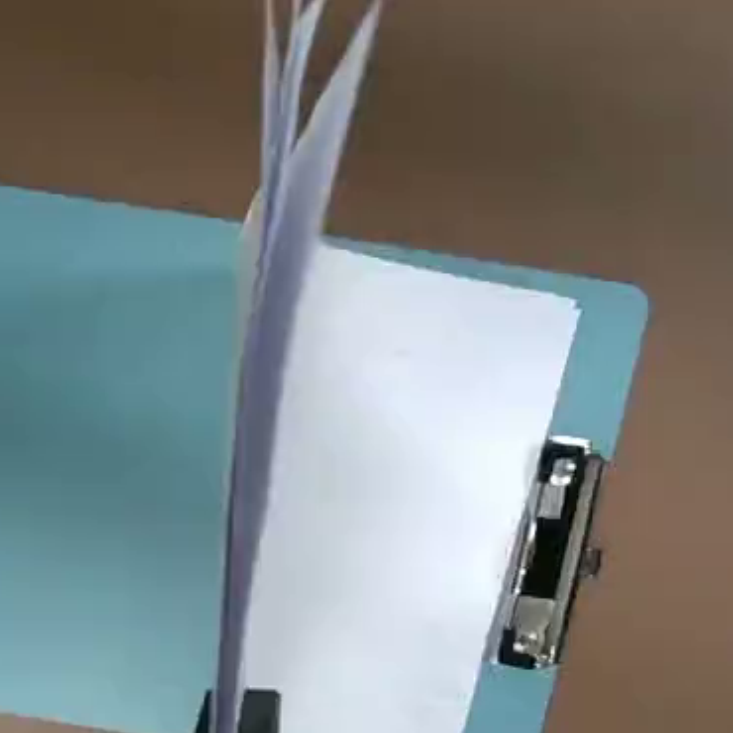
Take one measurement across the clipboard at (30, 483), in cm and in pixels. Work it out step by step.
Actual size: about 21.9 cm
Opposite edges: (16, 712), (48, 196)
Apparent size = sqrt((48 - 16)^2 + (712 - 196)^2) = 517 px
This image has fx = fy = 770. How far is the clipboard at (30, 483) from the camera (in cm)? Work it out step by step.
Distance from the camera = focal length * actual size / apparent size = 770 * 21.9 / 517 = 32.6 cm
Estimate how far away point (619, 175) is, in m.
0.285
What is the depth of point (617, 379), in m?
0.300
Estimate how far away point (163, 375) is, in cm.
30.6
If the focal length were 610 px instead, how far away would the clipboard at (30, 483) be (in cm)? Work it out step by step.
Distance from the camera = focal length * actual size / apparent size = 610 * 21.9 / 517 = 25.8 cm
